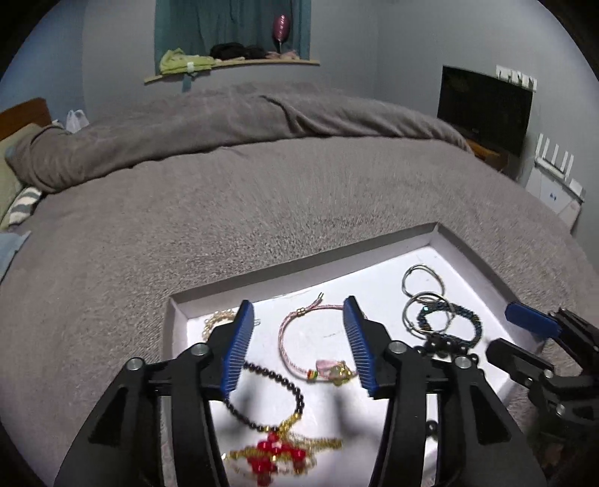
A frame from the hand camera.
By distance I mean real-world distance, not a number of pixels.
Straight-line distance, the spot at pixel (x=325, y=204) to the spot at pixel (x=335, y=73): 2.273 m.
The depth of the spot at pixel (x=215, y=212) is 0.321 m.
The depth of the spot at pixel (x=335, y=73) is 1.827 m.
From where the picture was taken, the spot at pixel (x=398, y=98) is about 1.716 m away.
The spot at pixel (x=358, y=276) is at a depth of 0.225 m.
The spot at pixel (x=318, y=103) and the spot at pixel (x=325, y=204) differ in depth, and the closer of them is the spot at pixel (x=325, y=204).
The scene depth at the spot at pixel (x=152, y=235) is 0.281 m.
